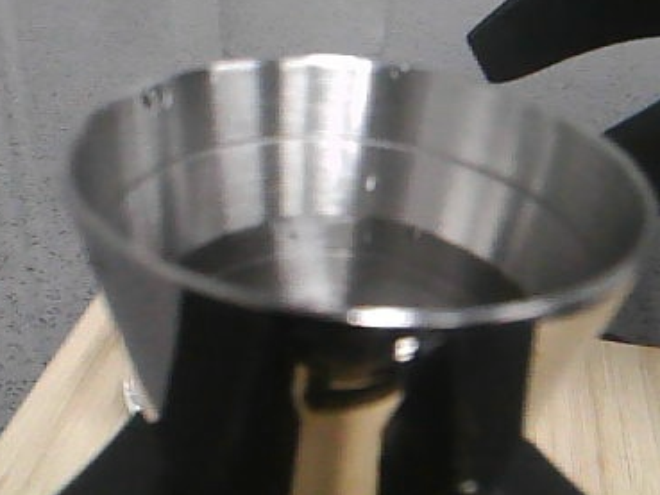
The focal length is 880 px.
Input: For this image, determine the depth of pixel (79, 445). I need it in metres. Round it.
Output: 0.27m
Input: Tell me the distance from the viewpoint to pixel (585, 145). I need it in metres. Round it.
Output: 0.09m
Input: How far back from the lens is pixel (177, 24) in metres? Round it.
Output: 0.63m
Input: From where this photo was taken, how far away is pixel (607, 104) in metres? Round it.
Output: 0.54m
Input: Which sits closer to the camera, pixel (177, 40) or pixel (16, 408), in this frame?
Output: pixel (16, 408)
